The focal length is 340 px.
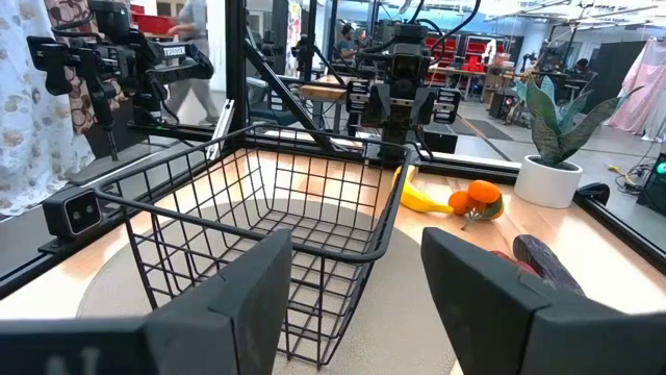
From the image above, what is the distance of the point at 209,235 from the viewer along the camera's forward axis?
16.57 inches

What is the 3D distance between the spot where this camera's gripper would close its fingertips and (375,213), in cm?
42.9

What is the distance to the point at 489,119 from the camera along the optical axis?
196.91 inches

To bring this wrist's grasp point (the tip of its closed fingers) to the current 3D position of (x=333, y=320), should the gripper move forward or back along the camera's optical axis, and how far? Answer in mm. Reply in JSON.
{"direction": "forward", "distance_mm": 205}

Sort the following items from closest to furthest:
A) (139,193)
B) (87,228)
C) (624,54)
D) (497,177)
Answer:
(87,228), (139,193), (497,177), (624,54)

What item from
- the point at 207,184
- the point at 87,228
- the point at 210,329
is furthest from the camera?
the point at 207,184

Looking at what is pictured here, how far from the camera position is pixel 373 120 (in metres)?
0.57

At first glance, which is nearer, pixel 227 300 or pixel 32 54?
pixel 227 300

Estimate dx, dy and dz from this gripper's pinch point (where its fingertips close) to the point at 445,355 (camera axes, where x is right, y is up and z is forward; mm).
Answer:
(87, -127, 180)

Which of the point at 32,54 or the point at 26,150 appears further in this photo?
the point at 26,150

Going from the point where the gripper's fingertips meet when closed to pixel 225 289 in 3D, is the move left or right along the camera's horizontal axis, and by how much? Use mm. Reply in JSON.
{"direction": "left", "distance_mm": 32}

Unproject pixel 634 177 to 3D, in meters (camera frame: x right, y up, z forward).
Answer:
(3.095, 0.092, 3.426)

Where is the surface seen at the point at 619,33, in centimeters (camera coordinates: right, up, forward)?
(371.0, 197.3, 432.2)

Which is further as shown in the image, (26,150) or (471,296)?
(26,150)

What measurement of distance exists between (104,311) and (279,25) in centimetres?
279.6

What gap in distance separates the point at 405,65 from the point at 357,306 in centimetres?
40.0

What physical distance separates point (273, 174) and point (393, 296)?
371 mm

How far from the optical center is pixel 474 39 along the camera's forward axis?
4905 mm

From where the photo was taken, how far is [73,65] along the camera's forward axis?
0.63 m

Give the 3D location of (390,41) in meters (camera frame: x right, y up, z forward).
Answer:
(0.103, 0.258, 0.595)

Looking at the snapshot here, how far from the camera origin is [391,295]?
35.5 centimetres

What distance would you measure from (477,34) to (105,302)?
562.4 centimetres

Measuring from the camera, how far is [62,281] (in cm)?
32.6

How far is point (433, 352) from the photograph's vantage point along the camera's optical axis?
29.0 cm

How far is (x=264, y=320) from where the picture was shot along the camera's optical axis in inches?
3.02

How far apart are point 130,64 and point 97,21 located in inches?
3.78

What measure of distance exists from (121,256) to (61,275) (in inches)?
2.09
